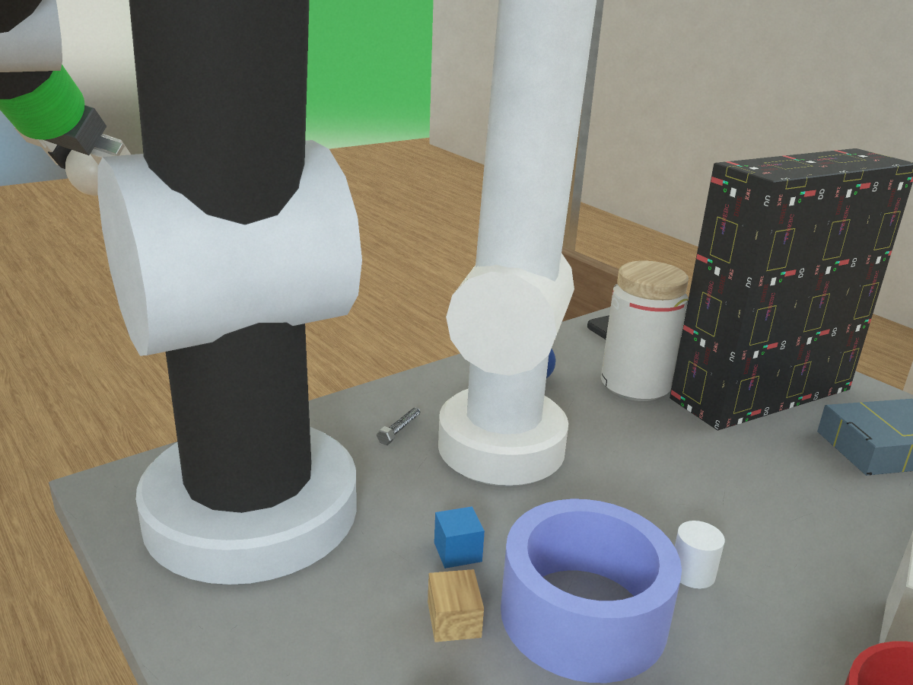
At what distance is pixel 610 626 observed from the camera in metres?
0.415

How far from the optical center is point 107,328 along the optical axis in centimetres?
281.3

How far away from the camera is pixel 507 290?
20.74 inches

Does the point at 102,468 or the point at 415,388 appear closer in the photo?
the point at 102,468

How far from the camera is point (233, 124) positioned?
1.248 feet

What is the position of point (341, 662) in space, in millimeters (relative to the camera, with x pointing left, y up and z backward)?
(64, -178, -438)

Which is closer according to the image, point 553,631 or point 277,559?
point 553,631

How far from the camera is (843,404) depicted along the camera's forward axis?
66.8cm

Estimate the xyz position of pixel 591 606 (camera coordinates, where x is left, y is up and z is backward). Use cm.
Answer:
(-7.2, -14.0, -41.9)

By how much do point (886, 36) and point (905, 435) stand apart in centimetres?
292.8

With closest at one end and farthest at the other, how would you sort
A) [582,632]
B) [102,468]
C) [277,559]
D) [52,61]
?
[582,632]
[277,559]
[102,468]
[52,61]

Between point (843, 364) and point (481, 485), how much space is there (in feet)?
1.227

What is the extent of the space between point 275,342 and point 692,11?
3.737m

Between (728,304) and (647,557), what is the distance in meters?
0.252

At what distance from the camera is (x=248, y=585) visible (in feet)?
1.601

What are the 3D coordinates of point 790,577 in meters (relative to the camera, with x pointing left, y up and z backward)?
(-0.219, -0.153, -0.516)

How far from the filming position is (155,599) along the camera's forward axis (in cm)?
47.4

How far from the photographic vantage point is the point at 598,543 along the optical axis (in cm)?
50.0

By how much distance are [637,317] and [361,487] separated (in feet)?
0.902

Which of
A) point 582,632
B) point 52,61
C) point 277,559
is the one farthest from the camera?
point 52,61

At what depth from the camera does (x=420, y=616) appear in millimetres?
471

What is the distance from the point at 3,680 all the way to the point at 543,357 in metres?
1.439

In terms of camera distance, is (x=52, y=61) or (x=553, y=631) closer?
(x=553, y=631)
